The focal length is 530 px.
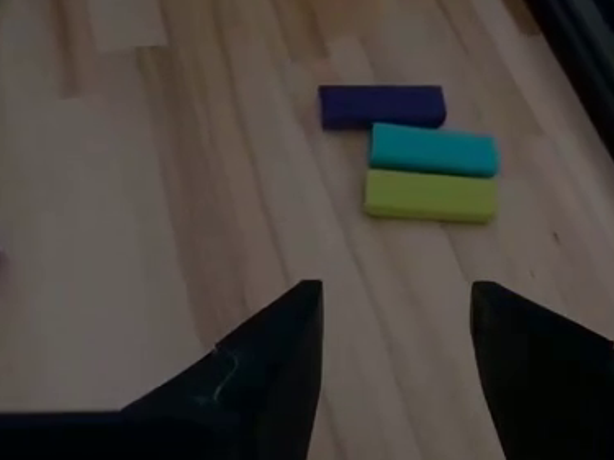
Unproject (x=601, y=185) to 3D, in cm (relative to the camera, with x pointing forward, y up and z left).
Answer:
(32.1, 2.8, -18.6)

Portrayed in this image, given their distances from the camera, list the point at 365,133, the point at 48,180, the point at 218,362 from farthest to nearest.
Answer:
the point at 365,133, the point at 48,180, the point at 218,362

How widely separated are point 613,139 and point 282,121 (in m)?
0.211

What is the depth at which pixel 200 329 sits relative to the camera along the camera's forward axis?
27.0 centimetres

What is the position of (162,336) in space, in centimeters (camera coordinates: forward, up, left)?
(26.7, -5.2, 7.0)

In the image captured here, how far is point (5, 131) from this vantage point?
0.299 metres

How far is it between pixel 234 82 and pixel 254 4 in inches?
2.47

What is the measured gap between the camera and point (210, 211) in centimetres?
29.2

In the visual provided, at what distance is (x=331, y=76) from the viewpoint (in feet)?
1.085

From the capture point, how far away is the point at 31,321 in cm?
26.5

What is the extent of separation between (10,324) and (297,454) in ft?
0.744

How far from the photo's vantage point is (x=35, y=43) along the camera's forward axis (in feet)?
1.050

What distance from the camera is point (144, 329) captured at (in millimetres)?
268

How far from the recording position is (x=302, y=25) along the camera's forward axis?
0.342m

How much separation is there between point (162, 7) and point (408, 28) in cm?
15.9

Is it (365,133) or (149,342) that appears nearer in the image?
(149,342)

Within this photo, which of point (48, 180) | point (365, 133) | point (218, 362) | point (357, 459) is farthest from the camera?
point (365, 133)

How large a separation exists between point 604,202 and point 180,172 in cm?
25.6

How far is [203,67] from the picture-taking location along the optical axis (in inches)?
12.76

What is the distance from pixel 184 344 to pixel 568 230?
22.7 centimetres

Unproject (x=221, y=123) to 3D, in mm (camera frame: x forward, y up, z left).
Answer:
(312, 62, 49)

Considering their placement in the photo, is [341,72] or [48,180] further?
[341,72]

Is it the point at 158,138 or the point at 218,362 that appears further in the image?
the point at 158,138
